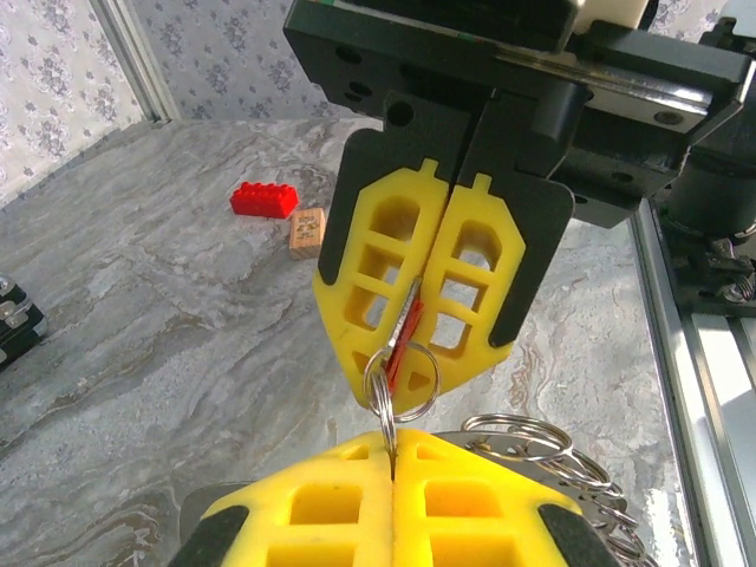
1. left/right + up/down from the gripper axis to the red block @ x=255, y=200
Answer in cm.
left: 13.8, down: 5.6
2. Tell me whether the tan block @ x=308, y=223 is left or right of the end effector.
left
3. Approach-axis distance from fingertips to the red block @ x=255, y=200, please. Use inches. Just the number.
15.7
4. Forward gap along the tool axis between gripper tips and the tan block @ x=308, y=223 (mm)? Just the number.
352
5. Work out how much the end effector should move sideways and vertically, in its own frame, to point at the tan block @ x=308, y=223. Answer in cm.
left: 7.6, down: 6.6
